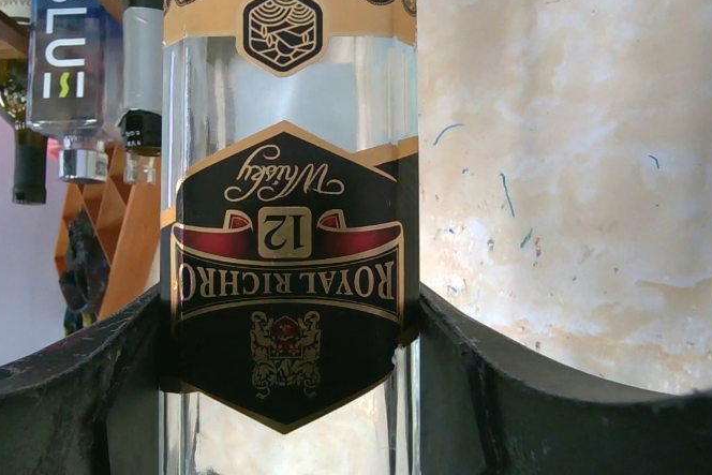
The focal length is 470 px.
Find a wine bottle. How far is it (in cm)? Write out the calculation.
Location: (74, 27)
Edges: (29, 81), (107, 84)
Span in pixels = √((107 − 29)² + (84 − 81)²) = 78 px
Actual span ≈ 5.8 cm
Depth = focal length × actual span / span in pixels = 470 × 5.8 / 78 = 34.9 cm
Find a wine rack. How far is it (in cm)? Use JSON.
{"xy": [128, 234], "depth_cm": 54.9}
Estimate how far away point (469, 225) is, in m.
0.26
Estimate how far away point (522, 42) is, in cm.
24.4
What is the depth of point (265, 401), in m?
0.10
